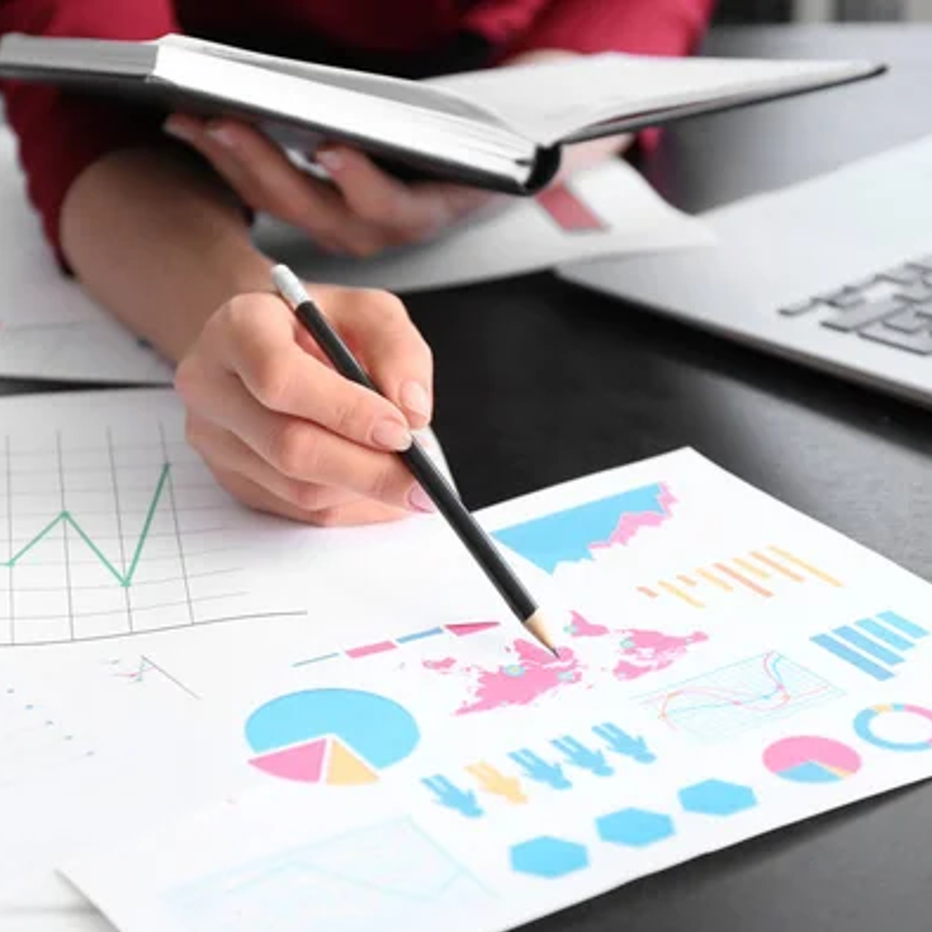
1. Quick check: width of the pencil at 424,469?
About 6 mm across.
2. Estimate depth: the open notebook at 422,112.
The camera is 899 mm from the open notebook at 422,112.
